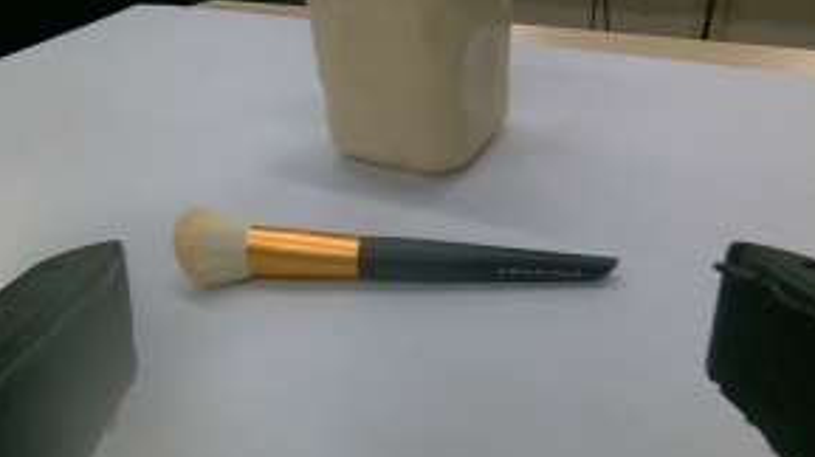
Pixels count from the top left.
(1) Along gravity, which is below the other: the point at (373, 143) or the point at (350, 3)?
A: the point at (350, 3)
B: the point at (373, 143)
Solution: B
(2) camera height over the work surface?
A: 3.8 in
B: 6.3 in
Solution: B
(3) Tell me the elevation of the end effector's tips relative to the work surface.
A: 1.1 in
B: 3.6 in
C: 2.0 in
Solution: B
